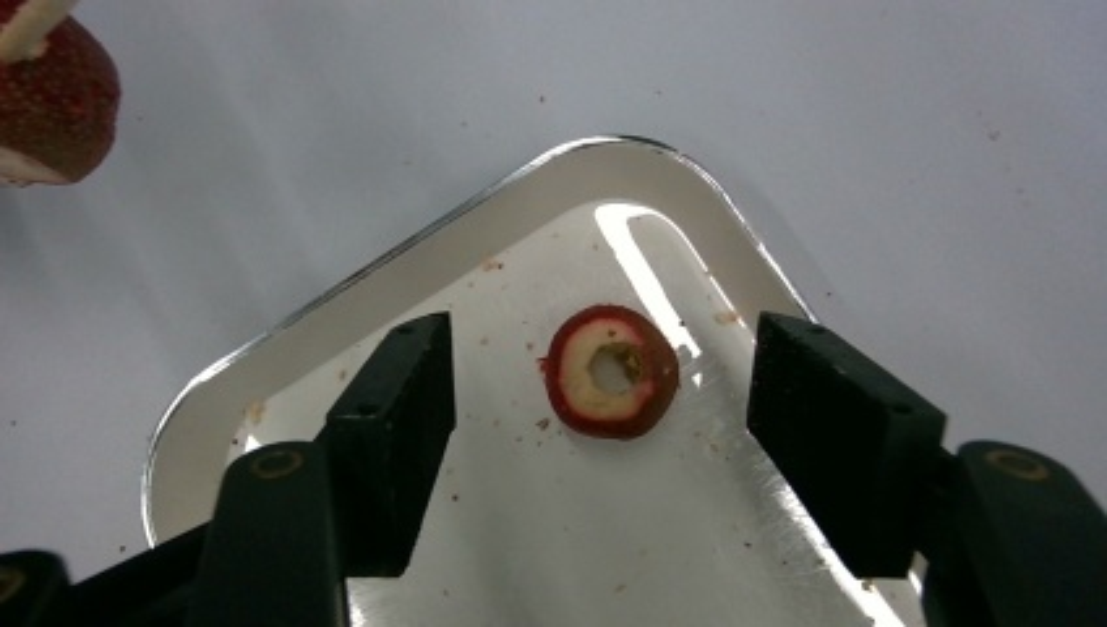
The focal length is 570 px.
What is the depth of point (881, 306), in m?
0.131
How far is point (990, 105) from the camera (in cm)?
13.4
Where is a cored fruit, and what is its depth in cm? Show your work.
Position in the image: (612, 372)
Edges: (544, 372), (677, 372)
Span in the image = 677 - 544 = 133 px
Actual span: about 2.8 cm
Distance from the camera = focal length * actual span / span in the image = 570 * 2.8 / 133 = 12.0 cm
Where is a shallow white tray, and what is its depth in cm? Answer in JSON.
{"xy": [588, 531], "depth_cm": 13.0}
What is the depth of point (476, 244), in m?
0.136
